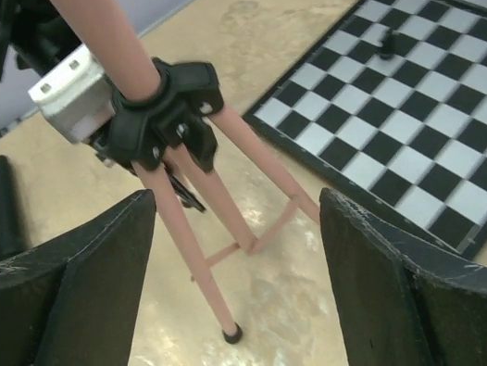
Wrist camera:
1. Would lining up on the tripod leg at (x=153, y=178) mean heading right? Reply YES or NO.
NO
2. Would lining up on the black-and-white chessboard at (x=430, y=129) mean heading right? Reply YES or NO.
YES
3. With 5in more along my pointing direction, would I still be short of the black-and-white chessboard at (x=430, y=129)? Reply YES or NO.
YES
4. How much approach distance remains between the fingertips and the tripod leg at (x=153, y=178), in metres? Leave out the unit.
0.046
